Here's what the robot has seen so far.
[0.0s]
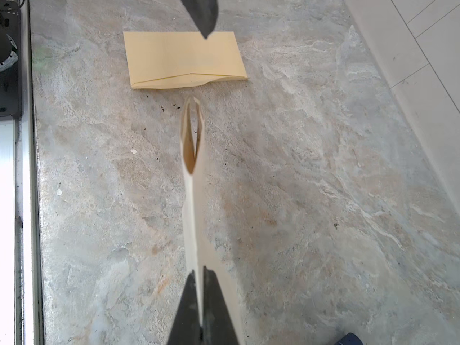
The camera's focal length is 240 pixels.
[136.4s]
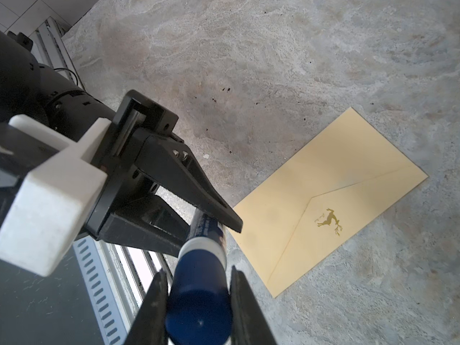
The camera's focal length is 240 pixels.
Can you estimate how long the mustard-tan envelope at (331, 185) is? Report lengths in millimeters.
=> 221mm
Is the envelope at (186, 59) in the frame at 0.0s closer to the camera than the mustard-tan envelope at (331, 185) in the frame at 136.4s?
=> no
